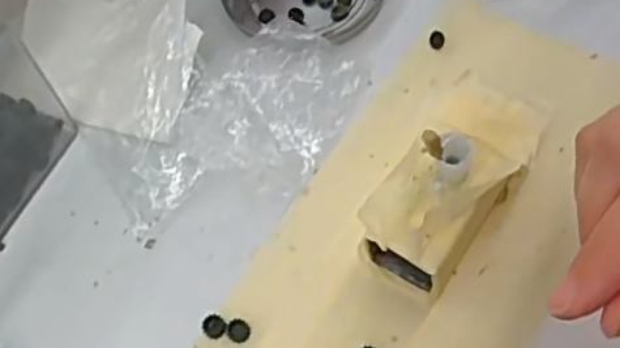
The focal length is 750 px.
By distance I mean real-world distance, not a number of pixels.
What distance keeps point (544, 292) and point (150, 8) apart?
0.692ft

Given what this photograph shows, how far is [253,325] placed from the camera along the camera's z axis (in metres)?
0.291

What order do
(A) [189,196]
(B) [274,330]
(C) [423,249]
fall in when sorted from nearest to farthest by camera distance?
(C) [423,249]
(B) [274,330]
(A) [189,196]

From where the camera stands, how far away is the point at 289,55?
33.3 cm

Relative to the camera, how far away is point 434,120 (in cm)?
28.8

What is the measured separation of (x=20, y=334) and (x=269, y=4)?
0.185 meters

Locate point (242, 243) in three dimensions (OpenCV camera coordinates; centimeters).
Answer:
(-2.8, 2.8, 31.1)

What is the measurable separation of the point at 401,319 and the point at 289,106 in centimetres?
10.5

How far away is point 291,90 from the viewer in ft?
1.077

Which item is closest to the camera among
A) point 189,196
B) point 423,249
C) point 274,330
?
point 423,249

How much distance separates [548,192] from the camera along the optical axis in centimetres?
30.3

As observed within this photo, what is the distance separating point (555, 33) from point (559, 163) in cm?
7.4

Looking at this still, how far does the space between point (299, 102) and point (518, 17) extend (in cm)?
11.5

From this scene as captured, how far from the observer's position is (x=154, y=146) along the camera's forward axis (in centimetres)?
32.3

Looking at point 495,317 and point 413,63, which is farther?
point 413,63

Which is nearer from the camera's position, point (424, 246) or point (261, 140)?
point (424, 246)

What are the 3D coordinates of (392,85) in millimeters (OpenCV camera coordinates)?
(37, -40, 337)

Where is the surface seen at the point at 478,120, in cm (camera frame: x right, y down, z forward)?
(6.5, -2.1, 28.5)

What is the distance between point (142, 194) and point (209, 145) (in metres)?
0.035

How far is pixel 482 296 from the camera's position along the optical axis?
0.936ft

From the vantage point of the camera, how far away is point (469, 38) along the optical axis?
0.343 meters

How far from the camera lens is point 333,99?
0.334 meters

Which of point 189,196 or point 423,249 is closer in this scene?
point 423,249
